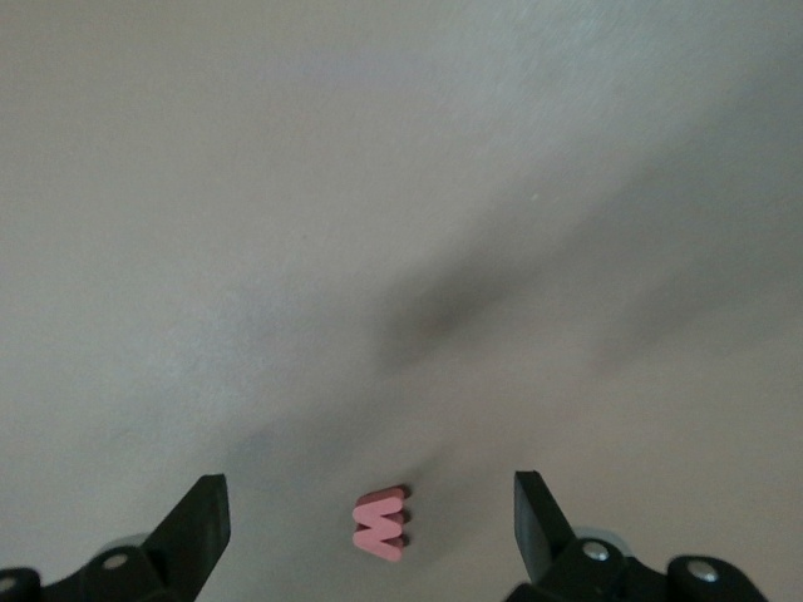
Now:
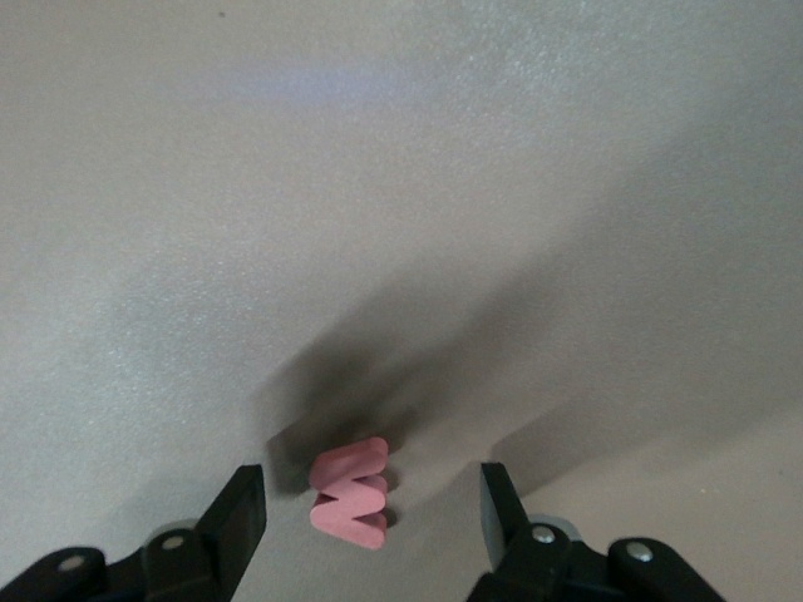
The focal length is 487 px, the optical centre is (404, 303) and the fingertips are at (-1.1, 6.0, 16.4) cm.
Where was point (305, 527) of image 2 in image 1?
[348, 545]
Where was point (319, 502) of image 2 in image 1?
[358, 529]
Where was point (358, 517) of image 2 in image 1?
[383, 540]
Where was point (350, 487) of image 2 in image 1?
[380, 520]
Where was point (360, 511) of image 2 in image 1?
[386, 536]
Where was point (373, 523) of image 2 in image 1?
[394, 544]
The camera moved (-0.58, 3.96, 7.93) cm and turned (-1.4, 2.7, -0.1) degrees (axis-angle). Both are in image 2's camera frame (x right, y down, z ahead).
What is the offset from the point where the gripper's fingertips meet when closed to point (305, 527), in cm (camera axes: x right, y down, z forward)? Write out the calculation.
In image 1: (348, 545)
Lens distortion: small
Without the rotation = (348, 545) rotated by (1.4, -2.7, 0.1) degrees = (325, 532)
Shift in x = 325 − 305 = 20 px
Pixels from centre = 325 − 404 = -79 px
Depth = (focal length × move right − pixels from centre × move ahead) / shift = (487 × (-0.58) − (-79) × 7.93) / 20 = (-282.46 − (-626.47)) / 20 = 344.01 / 20 = 17.2 cm
Right of the camera = (x − centre x) × depth / focal length = (305 − 404) × 17.2 / 487 = -3.5 cm
Down from the camera = (y − centre y) × depth / focal length = (527 − 303) × 17.2 / 487 = 7.9 cm
Offset = (right, down, depth) − fingertips = (-3.5, 7.9, 17.2) − (-1.1, 6.0, 16.4) = (-2.4, 1.9, 0.8) cm
Between the fingers? no
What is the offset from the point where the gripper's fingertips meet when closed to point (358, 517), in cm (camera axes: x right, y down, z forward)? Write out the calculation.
In image 1: (383, 540)
Lens distortion: small
Without the rotation = (383, 540) rotated by (1.4, -2.7, 0.1) degrees = (360, 526)
Shift in y = 526 − 517 = 9 px, too small to triangulate
Estimated depth ≈ 15.4 cm
Right of the camera = (x − centre x) × depth / focal length = (358 − 404) × 15.4 / 487 = -1.5 cm
Down from the camera = (y − centre y) × depth / focal length = (517 − 303) × 15.4 / 487 = 6.8 cm
Offset = (right, down, depth) − fingertips = (-1.5, 6.8, 15.4) − (-1.1, 6.0, 16.4) = (-0.4, 0.8, -1.0) cm
Between the fingers? yes
